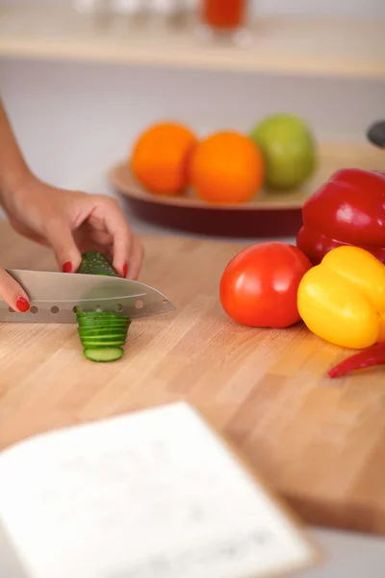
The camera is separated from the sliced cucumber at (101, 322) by 104.9 cm.
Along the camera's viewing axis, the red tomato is 107.8 cm out.
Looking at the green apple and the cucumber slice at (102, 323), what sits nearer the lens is the cucumber slice.
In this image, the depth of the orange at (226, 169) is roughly 131.5 cm.
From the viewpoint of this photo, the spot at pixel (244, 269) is 108.5 cm away.
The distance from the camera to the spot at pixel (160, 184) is 136.1 cm.
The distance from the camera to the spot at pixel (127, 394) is 98.8 cm.
